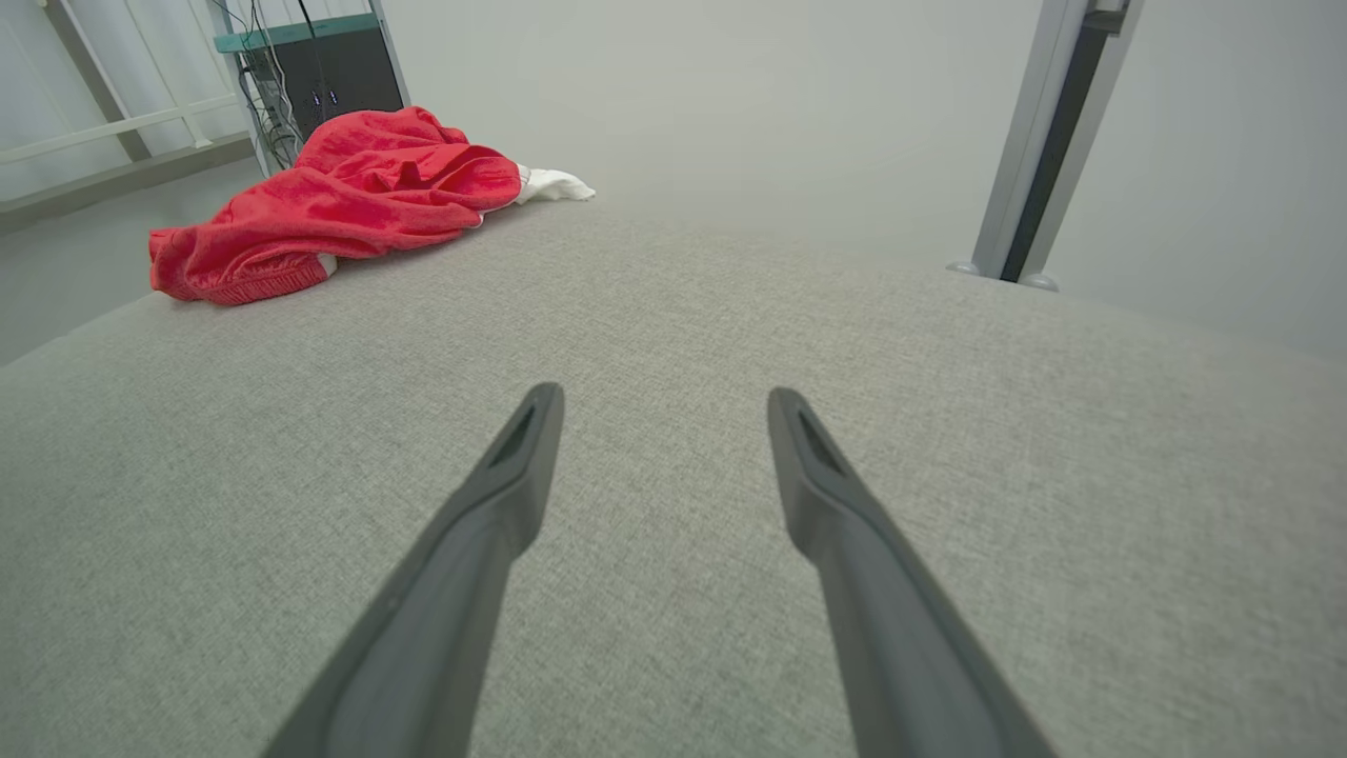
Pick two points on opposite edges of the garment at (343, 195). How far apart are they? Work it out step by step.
Actual span ≈ 25.1 cm
Endpoints: (150, 256), (493, 148)
Apparent span = sqrt((493 - 150)^2 + (256 - 148)^2) = 360 px
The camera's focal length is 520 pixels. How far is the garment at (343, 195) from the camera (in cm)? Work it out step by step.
Distance = focal length * actual span / apparent span = 520 * 25.1 / 360 = 36.3 cm
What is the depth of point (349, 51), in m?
1.837
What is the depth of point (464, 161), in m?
0.427
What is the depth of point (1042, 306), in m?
0.282
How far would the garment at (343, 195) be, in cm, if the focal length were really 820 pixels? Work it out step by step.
Distance = focal length * actual span / apparent span = 820 * 25.1 / 360 = 57.2 cm
